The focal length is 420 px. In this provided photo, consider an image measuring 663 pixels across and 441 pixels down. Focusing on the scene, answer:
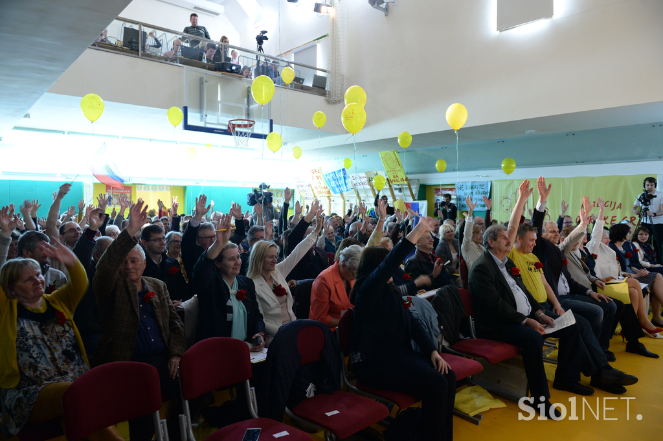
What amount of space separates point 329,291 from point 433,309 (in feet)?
2.63

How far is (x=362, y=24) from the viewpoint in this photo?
10.7 metres

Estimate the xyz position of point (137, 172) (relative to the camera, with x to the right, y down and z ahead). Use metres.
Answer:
(-5.20, -1.29, 11.33)

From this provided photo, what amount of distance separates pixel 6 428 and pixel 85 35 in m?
2.45

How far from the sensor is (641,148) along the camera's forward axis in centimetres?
807

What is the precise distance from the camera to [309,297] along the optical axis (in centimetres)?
377

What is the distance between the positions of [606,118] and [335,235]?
208 inches

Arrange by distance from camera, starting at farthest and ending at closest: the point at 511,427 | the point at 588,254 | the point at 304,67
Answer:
the point at 304,67 → the point at 588,254 → the point at 511,427

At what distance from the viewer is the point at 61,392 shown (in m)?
2.03

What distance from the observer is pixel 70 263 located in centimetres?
236

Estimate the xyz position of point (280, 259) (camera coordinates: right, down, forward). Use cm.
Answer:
(-69, 53, 573)

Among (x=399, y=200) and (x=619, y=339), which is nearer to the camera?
(x=619, y=339)

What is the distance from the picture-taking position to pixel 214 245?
9.44 ft

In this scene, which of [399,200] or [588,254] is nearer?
[588,254]

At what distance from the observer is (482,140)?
10.0 meters

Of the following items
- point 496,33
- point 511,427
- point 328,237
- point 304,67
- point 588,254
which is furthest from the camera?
point 304,67

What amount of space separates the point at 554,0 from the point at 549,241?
5.35 metres

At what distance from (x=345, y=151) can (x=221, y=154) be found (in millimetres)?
3723

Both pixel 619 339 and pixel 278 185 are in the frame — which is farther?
pixel 278 185

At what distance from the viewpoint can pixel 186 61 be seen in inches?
337

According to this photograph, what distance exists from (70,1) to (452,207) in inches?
370

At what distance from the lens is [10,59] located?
333 cm

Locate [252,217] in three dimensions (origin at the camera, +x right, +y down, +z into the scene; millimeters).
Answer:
(-1448, -59, 7711)
